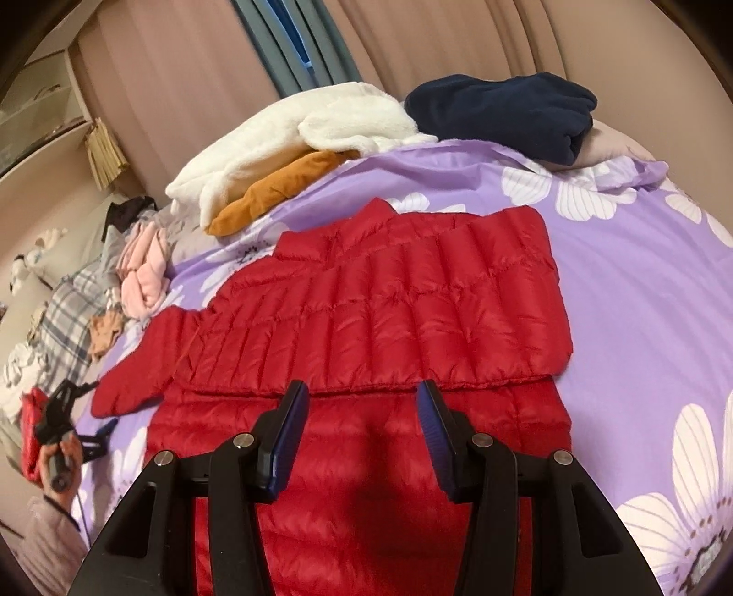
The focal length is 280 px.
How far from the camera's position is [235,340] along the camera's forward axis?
0.932 ft

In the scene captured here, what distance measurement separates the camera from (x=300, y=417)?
3.93 inches

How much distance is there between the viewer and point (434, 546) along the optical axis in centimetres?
11.3

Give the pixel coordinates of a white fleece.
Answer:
(293,133)

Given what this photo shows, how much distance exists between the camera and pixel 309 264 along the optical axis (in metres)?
0.35

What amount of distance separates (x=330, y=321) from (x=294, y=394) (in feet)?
0.47

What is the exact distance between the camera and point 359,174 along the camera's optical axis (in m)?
0.41

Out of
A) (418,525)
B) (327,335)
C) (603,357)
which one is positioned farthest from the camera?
(327,335)

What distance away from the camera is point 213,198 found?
1.500 ft

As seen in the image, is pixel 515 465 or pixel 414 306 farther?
pixel 414 306

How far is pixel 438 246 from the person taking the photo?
0.26m

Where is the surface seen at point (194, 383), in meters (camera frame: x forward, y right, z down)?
(0.265, -0.182, 0.064)

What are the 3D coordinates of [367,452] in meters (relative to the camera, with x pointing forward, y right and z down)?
(0.163, 0.001, 0.079)

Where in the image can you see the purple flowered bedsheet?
[642, 284]

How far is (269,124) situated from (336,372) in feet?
1.61

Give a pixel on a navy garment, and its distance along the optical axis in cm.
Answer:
[504,114], 30.1 cm

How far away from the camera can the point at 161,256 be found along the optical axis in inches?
23.08

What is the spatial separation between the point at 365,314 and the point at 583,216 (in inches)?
11.20

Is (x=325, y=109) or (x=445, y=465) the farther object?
(x=325, y=109)

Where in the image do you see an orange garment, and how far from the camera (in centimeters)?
(274, 188), 44.3 centimeters

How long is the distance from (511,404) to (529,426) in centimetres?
1.8
